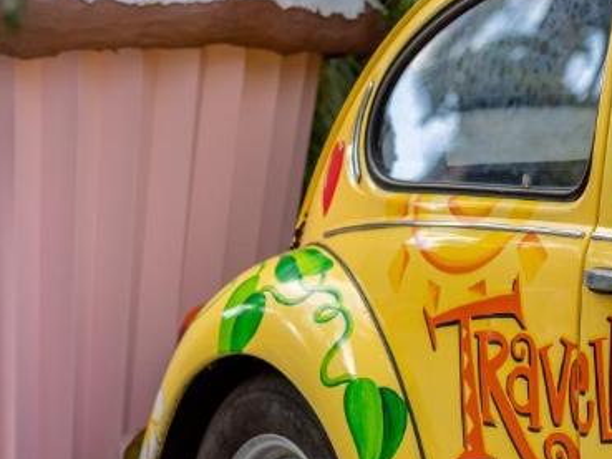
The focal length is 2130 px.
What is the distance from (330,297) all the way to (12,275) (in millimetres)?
1345

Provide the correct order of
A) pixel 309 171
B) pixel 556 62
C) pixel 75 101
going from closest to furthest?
pixel 556 62 → pixel 75 101 → pixel 309 171

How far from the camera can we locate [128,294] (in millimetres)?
5688

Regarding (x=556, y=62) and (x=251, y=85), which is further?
(x=251, y=85)

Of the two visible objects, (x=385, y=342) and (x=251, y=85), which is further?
(x=251, y=85)

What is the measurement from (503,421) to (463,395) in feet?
0.42

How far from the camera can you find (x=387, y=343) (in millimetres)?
4312

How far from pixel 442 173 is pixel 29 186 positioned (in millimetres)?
1500

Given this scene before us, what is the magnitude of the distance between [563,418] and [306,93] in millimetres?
2235

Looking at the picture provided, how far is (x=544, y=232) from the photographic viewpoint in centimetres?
398

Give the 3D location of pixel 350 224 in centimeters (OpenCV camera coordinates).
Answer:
(10, -1, 455)

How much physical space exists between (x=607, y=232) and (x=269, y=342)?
97cm

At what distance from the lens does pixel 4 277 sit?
5554 millimetres

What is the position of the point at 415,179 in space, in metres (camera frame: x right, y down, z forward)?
(0.23, -0.10, 4.44)

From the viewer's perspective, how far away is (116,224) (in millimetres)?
5611

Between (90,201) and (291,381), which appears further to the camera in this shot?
(90,201)

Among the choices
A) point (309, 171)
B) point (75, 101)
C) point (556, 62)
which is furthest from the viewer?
point (309, 171)

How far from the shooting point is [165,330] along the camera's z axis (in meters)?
5.78

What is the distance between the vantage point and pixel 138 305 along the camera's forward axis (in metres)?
5.73

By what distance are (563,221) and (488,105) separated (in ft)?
1.42

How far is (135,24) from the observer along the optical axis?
537cm

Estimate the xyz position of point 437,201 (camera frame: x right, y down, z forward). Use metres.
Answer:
(0.27, -0.06, 4.31)

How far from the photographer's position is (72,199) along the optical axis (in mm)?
5573
